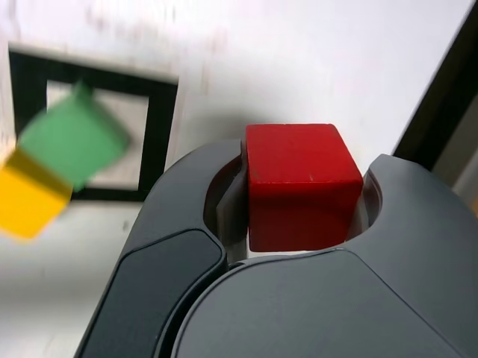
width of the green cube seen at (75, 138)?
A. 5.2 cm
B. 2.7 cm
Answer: A
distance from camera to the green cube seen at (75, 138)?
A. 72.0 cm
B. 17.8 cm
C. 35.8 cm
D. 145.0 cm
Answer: B
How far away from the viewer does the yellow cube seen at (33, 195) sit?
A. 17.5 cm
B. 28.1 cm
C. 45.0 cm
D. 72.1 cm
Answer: A
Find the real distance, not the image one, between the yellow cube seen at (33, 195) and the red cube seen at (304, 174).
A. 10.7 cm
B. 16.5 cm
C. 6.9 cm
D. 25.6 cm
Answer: B
